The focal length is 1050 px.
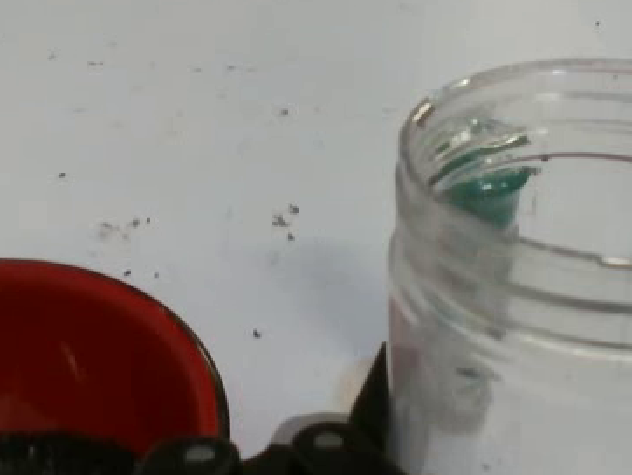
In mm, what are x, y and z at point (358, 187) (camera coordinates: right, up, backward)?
(19, 23, -477)

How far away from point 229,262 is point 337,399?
0.088 meters

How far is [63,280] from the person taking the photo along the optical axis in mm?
333

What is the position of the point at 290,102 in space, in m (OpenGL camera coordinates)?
(-0.013, 0.069, -0.537)

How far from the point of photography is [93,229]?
453 mm

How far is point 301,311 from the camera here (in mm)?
411

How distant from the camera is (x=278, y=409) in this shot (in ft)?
1.214

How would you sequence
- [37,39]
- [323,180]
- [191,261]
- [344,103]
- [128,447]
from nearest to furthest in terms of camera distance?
[128,447] < [191,261] < [323,180] < [344,103] < [37,39]

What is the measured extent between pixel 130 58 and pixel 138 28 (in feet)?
0.115

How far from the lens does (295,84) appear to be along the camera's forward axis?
0.551 meters

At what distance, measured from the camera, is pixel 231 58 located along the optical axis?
57.3cm

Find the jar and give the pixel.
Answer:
(617, 308)

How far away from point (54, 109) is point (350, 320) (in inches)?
8.40

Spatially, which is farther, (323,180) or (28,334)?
(323,180)

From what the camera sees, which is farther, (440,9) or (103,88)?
(440,9)

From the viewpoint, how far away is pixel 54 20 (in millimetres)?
607

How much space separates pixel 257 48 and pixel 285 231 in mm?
169

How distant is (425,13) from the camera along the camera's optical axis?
24.36 inches
